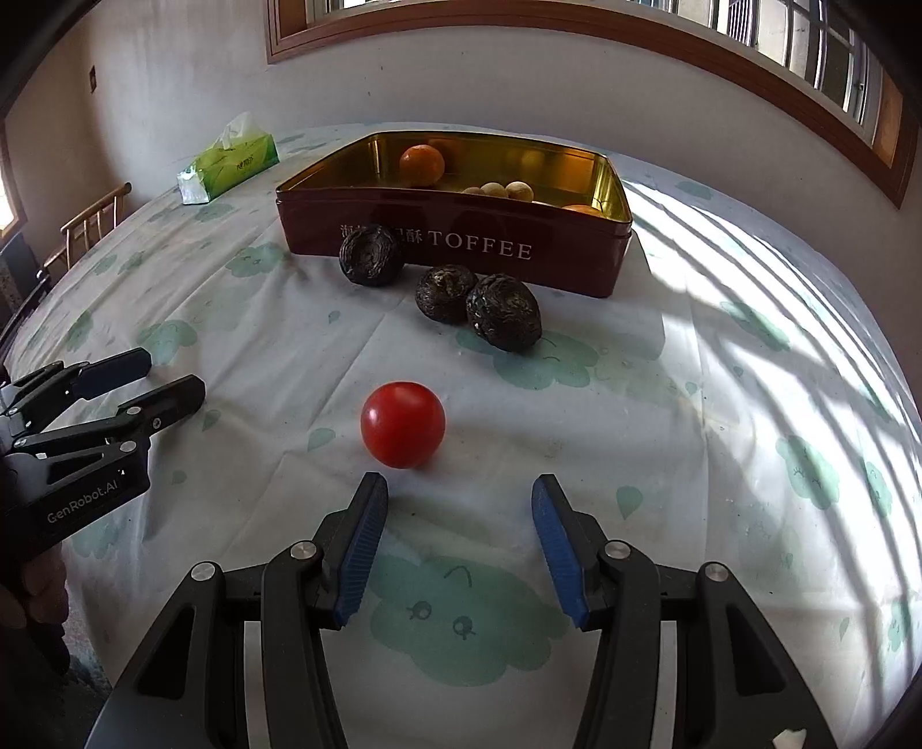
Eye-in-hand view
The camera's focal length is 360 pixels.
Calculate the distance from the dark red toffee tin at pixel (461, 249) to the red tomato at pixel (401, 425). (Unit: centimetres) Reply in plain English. The Euclidean distance from the dark red toffee tin at pixel (461, 249) to the red tomato at pixel (401, 425) measures 12.7 centimetres.
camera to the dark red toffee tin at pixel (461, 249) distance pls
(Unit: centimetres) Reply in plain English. Seen from the camera, the dark red toffee tin at pixel (461, 249) lies at a depth of 19.7 centimetres.
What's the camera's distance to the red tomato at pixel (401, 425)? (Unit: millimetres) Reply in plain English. The depth of the red tomato at pixel (401, 425) is 115 millimetres.
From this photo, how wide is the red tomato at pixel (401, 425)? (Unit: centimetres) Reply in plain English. Edge to edge, the red tomato at pixel (401, 425) spans 3.0 centimetres.
